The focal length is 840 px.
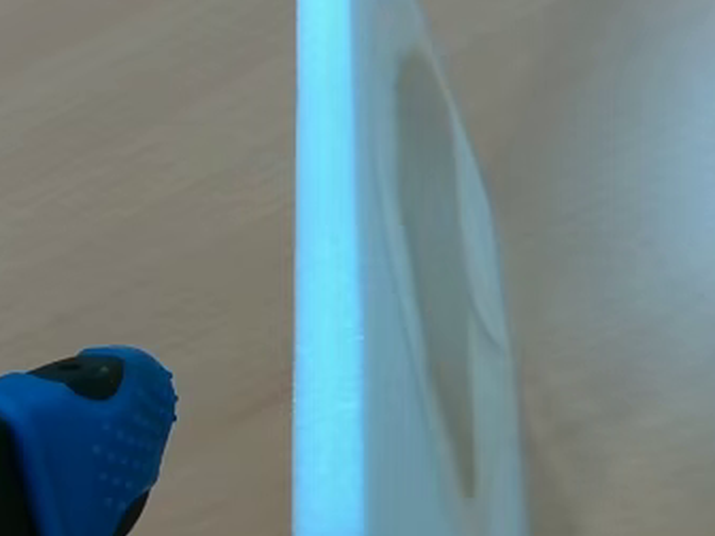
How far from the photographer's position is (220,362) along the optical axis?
19.2 cm

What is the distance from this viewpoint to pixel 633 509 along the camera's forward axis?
0.501 feet

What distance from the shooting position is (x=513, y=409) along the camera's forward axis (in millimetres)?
165

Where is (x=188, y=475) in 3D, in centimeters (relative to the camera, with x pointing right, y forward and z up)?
(-3.7, 18.3, -4.6)

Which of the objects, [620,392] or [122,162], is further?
[122,162]

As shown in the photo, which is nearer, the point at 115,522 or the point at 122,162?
the point at 115,522

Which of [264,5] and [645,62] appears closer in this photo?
[645,62]

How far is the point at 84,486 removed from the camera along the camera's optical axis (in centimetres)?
9.5

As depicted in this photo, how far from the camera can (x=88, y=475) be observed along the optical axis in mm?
96

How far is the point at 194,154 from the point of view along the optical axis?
0.219 m

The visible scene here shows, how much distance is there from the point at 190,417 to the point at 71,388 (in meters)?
0.096

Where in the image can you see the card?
(390, 286)

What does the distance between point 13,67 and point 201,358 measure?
0.113 meters

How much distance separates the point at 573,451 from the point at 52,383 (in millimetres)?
104

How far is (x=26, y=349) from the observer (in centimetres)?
21.0

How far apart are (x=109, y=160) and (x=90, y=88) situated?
2.5cm

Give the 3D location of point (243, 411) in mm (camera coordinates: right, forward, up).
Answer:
(-25, 186, -32)

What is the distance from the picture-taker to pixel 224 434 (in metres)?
0.185
